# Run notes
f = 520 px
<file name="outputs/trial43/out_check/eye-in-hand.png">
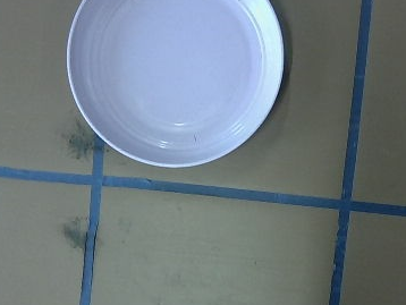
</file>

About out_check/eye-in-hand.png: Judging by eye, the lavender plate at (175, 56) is twenty inches from the camera.
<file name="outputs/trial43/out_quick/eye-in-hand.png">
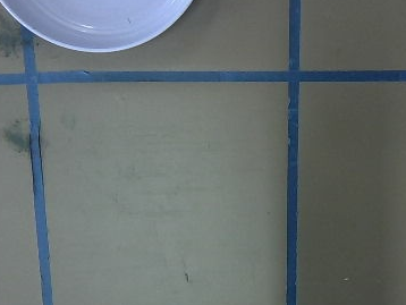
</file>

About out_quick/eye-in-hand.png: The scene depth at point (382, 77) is nineteen inches.
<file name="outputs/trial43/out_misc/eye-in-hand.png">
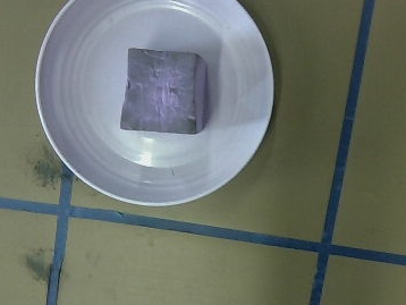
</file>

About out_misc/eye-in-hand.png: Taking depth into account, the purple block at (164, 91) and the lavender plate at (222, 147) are three inches apart.
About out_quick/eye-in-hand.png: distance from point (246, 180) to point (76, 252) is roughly seven inches
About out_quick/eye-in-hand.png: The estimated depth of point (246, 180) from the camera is twenty inches.
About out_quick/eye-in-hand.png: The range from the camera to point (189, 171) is twenty inches.
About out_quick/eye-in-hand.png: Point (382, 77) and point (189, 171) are eight inches apart.
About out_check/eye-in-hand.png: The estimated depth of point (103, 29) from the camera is twenty inches.
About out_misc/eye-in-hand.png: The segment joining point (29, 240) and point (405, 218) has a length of fourteen inches.
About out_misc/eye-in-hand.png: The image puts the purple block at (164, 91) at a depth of sixteen inches.
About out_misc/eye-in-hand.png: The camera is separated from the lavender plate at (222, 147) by eighteen inches.
